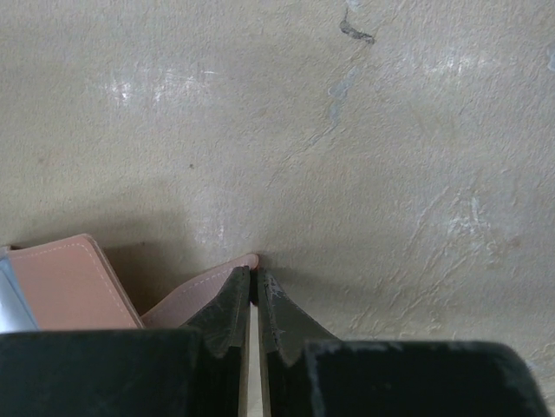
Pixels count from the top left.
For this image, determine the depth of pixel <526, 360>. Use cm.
15.2
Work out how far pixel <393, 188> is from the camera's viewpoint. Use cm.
14.0
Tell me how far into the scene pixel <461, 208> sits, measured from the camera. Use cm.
13.9
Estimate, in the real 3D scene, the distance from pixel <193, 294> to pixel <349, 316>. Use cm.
6.8
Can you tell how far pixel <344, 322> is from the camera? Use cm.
15.9
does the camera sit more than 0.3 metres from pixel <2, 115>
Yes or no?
no
